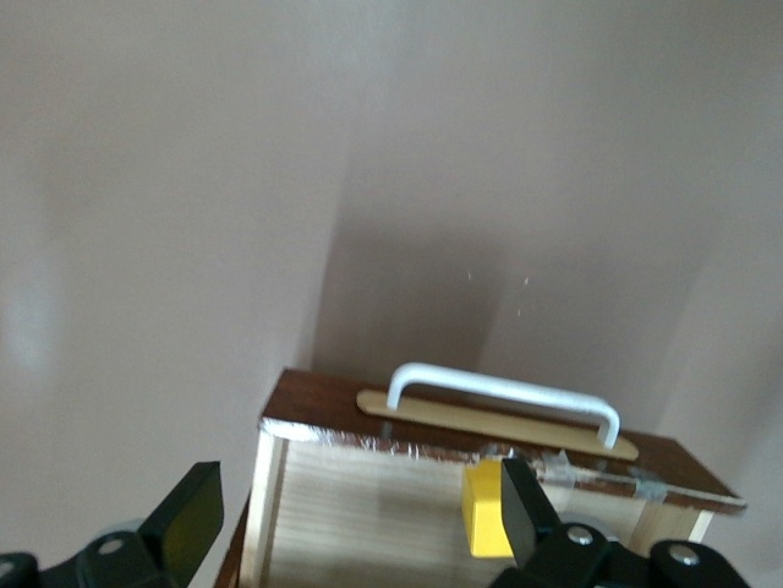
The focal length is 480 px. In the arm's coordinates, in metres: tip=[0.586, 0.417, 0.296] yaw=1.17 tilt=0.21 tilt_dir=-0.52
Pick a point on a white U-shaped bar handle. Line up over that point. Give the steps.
White U-shaped bar handle: at (482, 385)
Going straight down, the gripper lands at: (387, 259)
Offset right in the picture ~ 0.068 m
Offset up in the picture ~ -0.050 m
Picture right, in the arm's axes = (cos(yaw), sin(yaw)) = (cos(1.17), sin(1.17)) = (0.390, 0.921)
Picture up, in the arm's axes = (-sin(yaw), cos(yaw)) = (-0.921, 0.390)
Move = offset right * picture right + offset up * picture up = 0.068 * (0.390, 0.921) + (-0.050) * (-0.921, 0.390) = (0.073, 0.043) m
Goal = tip + move = (0.586, 0.417) + (0.073, 0.043) = (0.659, 0.460) m
Length of the move = sqrt(0.073**2 + 0.043**2) = 0.085 m
Lined up already (within 0.02 m)? 0.085 >= 0.02, so no
